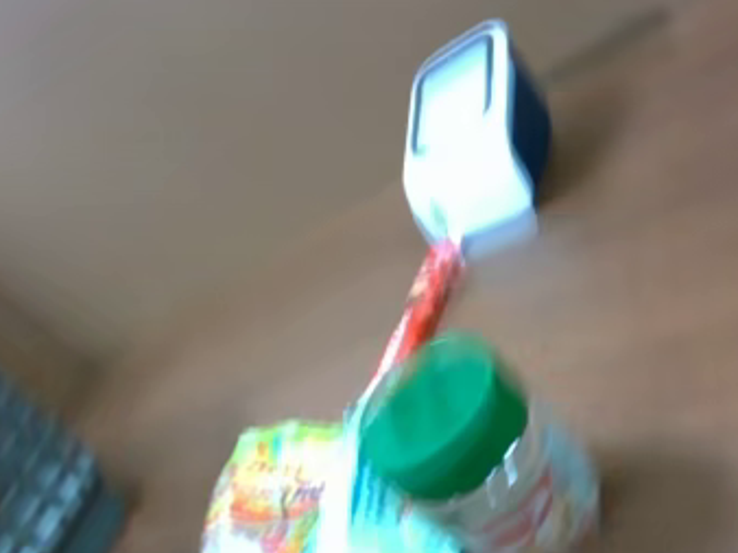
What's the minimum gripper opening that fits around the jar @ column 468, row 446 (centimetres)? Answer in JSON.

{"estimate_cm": 5.6}

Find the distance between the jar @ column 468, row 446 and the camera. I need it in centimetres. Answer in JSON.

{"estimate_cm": 24.0}

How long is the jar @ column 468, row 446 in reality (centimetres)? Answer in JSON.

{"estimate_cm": 9.8}

